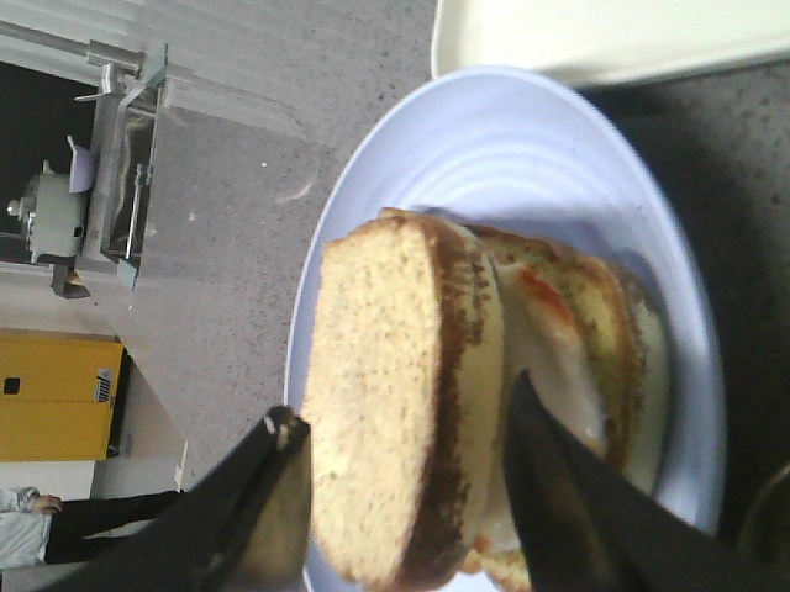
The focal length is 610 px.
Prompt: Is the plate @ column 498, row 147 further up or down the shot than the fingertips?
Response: Up

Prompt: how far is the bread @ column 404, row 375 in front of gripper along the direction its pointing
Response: ~38 millimeters

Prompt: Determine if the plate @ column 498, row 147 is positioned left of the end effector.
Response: No

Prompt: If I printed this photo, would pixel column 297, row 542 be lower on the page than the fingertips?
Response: Yes

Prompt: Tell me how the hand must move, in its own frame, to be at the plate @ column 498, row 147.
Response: 34 millimeters right; 40 millimeters up; 120 millimeters forward

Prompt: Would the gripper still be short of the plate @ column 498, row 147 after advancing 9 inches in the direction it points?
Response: No

